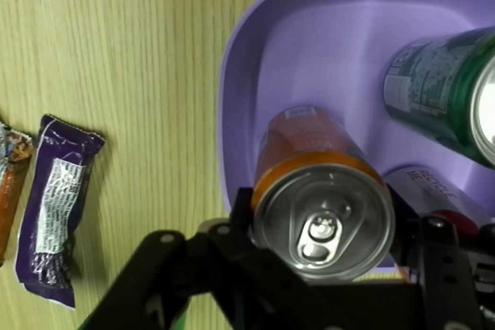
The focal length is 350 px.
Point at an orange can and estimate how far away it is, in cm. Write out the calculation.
Pixel: (324, 217)
Edge pixels: (255, 185), (392, 205)
Size in pixels = √((392 - 255)² + (205 - 185)²) = 138 px
True size ≈ 5.5 cm
Distance = focal length · true size / size in pixels = 350 · 5.5 / 138 = 13.9 cm
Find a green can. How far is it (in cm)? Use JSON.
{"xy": [465, 89], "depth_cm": 12.9}
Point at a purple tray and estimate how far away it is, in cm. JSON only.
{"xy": [312, 49], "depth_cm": 22.0}
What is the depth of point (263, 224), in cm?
14.3
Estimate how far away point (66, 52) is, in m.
0.233
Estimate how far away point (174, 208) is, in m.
0.265
